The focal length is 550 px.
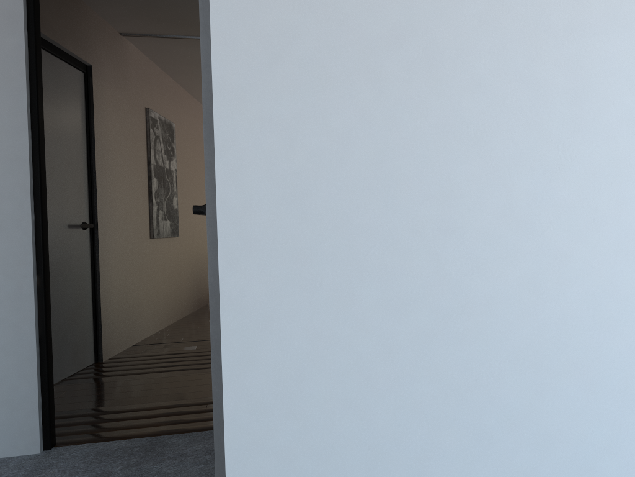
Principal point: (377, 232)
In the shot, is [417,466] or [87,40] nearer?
[417,466]

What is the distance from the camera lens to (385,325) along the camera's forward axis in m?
1.01

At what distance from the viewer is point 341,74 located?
999 millimetres

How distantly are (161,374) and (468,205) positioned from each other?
120 inches

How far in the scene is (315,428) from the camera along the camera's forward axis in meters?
1.00

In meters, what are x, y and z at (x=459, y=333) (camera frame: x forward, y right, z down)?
(1.02, 0.15, 0.19)

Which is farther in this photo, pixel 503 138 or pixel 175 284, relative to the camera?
pixel 175 284

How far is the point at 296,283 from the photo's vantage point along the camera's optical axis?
997 millimetres

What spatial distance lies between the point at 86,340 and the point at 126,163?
146 cm

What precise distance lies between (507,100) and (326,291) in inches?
19.3

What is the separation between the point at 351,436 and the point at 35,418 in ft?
6.22

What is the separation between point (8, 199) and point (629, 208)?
7.62 feet

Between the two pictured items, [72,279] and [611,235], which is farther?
[72,279]

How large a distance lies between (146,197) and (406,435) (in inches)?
173

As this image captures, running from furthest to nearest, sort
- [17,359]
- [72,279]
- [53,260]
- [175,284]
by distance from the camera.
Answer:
[175,284]
[72,279]
[53,260]
[17,359]

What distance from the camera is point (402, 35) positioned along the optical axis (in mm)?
1005

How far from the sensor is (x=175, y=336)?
4750 mm

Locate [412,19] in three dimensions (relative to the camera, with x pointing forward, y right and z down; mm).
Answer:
(1007, 65, -393)

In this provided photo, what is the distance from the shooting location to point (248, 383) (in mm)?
993

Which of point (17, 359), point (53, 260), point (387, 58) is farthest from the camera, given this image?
point (53, 260)

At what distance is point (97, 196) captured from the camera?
12.7 ft

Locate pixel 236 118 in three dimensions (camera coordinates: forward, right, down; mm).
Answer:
(987, -255, -207)

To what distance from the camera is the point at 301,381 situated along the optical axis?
998mm
